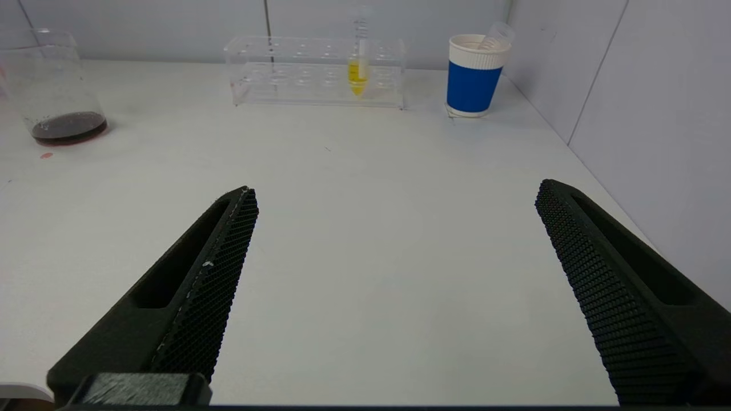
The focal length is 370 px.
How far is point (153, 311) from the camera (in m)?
0.08
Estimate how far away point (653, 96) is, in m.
0.32
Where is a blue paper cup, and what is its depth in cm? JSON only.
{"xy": [476, 63], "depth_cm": 45.3}
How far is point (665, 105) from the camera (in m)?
0.31
